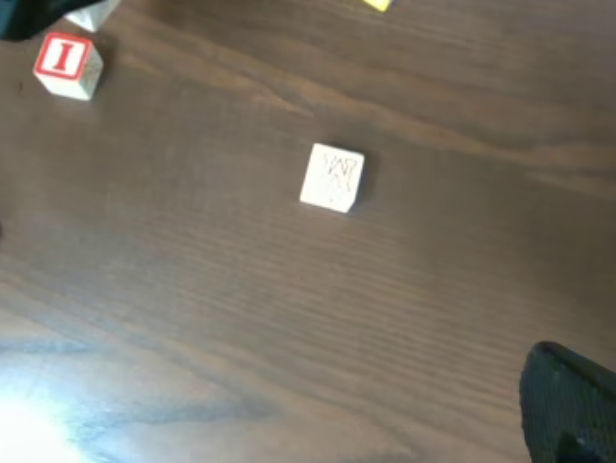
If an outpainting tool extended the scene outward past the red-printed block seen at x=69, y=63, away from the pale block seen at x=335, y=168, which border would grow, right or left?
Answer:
left
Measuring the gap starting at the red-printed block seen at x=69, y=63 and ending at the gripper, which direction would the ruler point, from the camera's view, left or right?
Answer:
right
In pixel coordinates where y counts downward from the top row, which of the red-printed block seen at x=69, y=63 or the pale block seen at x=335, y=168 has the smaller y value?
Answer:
the red-printed block
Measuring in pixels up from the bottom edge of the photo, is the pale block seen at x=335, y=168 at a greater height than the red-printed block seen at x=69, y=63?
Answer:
no
